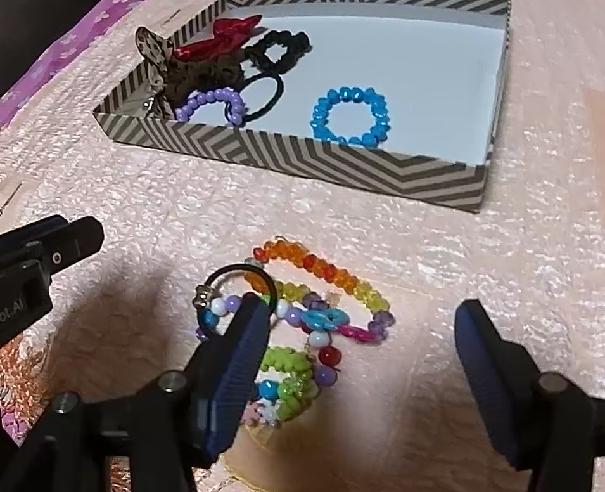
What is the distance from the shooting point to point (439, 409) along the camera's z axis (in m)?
0.15

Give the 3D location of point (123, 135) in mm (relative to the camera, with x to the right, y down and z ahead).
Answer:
(-161, -92, 308)

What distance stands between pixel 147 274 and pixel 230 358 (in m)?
0.16

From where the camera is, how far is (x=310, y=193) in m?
0.23

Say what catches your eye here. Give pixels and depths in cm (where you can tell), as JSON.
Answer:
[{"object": "black hair tie", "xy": [240, 279]}, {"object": "blue bead bracelet", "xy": [351, 118]}, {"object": "striped box", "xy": [313, 159], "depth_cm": 21.7}, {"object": "purple bead bracelet", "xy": [211, 105]}]

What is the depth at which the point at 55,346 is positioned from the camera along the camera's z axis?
0.718 ft

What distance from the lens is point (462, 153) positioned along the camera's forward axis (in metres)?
0.22

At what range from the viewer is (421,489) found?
0.433 feet

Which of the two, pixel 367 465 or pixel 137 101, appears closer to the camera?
pixel 367 465

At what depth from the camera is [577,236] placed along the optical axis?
0.17 meters

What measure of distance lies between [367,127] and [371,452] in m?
0.20

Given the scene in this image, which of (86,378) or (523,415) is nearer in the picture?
(523,415)

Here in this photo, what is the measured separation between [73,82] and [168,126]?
1.179ft

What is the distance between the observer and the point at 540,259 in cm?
17.0

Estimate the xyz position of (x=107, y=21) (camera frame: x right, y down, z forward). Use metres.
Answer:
(-0.406, -0.421, 0.604)

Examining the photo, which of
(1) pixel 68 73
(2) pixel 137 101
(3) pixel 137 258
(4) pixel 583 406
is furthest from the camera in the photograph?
(1) pixel 68 73

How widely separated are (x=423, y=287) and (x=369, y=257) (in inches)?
1.30

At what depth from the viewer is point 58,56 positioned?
0.59m
